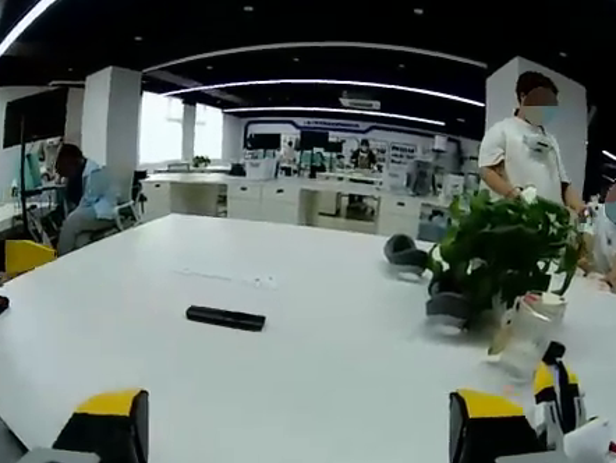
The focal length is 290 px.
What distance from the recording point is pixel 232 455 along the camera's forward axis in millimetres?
238

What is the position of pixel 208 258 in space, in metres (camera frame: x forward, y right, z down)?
(0.805, -0.284, 0.074)

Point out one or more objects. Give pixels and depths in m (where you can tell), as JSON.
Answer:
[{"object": "clear jar", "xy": [521, 328]}, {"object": "remote", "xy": [226, 318], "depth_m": 0.494}, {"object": "white shirt", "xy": [530, 151]}]

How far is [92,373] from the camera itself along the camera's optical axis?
30.9 cm

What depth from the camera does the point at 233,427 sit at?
0.911 ft

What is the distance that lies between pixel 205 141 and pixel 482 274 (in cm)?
601.1

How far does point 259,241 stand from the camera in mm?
1000

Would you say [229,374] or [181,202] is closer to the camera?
[229,374]

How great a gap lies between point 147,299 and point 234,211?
8.594 ft

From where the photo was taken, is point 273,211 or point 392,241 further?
point 273,211

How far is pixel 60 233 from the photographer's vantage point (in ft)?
5.25

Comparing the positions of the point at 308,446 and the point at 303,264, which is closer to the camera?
the point at 308,446

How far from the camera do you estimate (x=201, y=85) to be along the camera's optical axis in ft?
16.16

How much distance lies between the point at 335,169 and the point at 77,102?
202.51 inches

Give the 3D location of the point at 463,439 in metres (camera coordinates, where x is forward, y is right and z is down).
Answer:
(0.067, 0.051, 0.065)

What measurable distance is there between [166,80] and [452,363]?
6.03 meters

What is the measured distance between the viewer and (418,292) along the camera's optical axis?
26.90 inches

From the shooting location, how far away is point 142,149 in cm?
476.1
